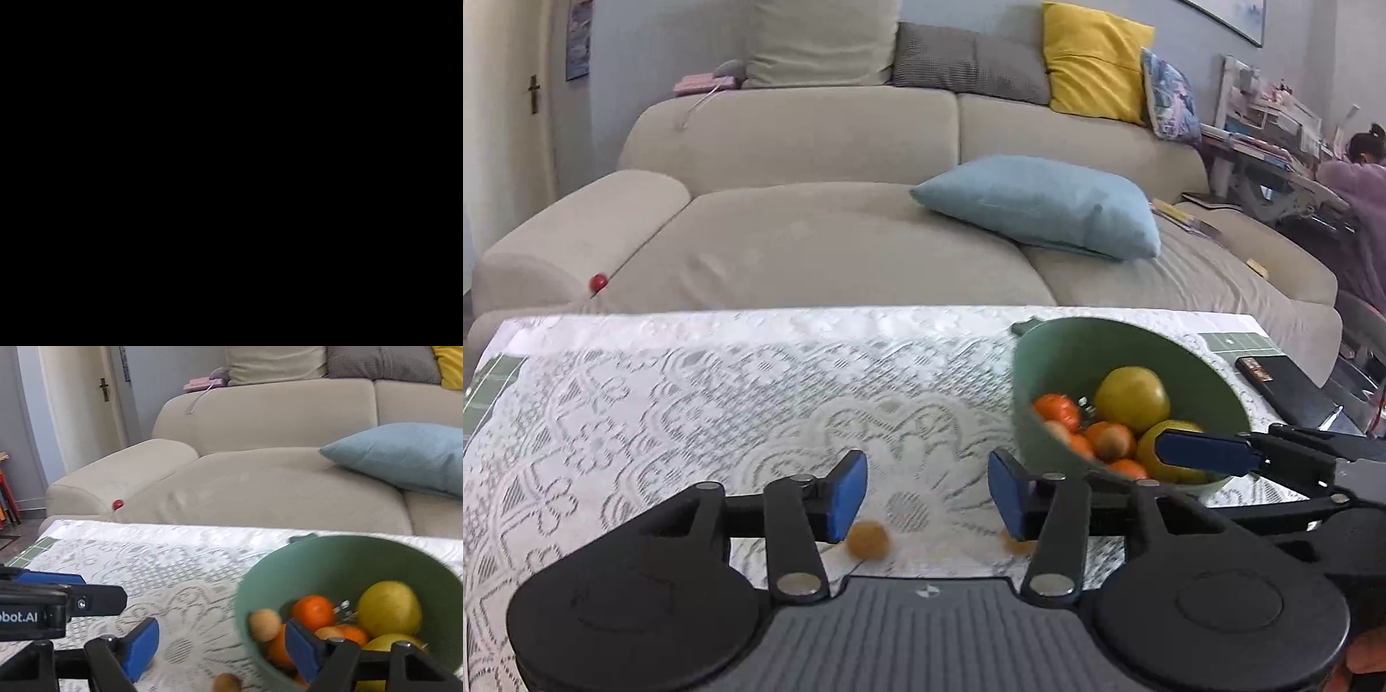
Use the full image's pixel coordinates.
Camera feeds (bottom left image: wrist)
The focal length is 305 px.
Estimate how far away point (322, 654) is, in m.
0.09
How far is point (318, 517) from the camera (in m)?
0.53
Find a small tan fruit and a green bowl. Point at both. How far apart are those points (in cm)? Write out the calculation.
Small tan fruit: at (265, 623), depth ≈ 23.8 cm
Green bowl: at (308, 563), depth ≈ 30.0 cm
Gap across the image ≈ 7.0 cm
Depth gap = 30.0 - 23.8 = 6.2 cm
Total distance = √(gap across the image² + depth gap²) = √(7.0² + 6.2²) = 9.4 cm
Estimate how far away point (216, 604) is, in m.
0.36
